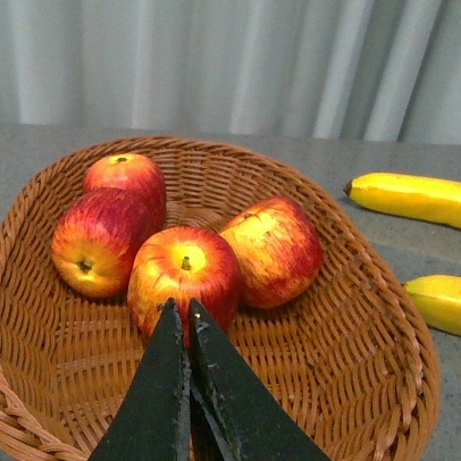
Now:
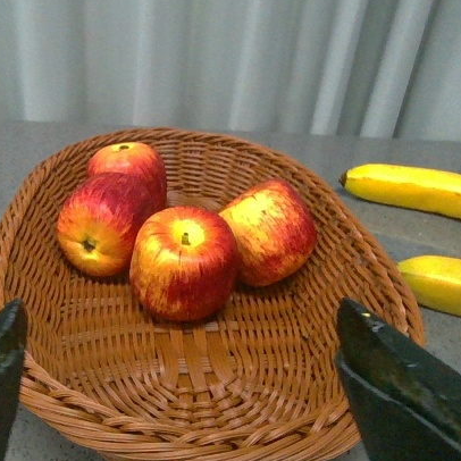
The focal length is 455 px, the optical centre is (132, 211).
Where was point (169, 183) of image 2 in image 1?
[169, 193]
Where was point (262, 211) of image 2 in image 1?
[267, 233]
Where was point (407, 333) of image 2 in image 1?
[421, 372]
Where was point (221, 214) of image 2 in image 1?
[223, 234]
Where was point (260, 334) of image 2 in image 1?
[264, 361]
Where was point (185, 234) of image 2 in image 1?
[186, 258]
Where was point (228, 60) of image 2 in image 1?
[230, 62]
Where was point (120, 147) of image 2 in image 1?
[118, 159]
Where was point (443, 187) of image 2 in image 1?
[451, 198]
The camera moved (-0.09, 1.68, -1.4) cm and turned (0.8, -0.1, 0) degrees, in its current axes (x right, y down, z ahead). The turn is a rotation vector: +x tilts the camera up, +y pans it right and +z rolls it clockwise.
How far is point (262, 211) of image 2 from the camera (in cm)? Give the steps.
Match in image 1: (267, 233)
Lens distortion: small
Corrected for the turn = (267, 233) rotated by (-0.8, 0.1, 0) degrees = (268, 239)
Shift in y = 239 − 211 = 28 px
Pixels from centre = 239 − 211 = 28 px
Depth = (focal length × move down − pixels from centre × move ahead) ÷ shift = (455 × 1.68 − 28 × (-1.4)) ÷ 28 = (764.4 − (-39.2)) ÷ 28 = 803.6 ÷ 28 = 28.7 cm
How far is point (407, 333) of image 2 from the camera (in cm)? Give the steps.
Match in image 1: (421, 372)
Lens distortion: small
Corrected for the turn = (421, 372) rotated by (-0.8, 0.1, 0) degrees = (424, 379)
Shift in y = 379 − 333 = 46 px
Pixels from centre = 379 − 211 = 168 px
Depth = (focal length × move down − pixels from centre × move ahead) ÷ shift = (455 × 1.68 − 168 × (-1.4)) ÷ 46 = (764.4 − (-235.2)) ÷ 46 = 999.6 ÷ 46 = 21.7 cm
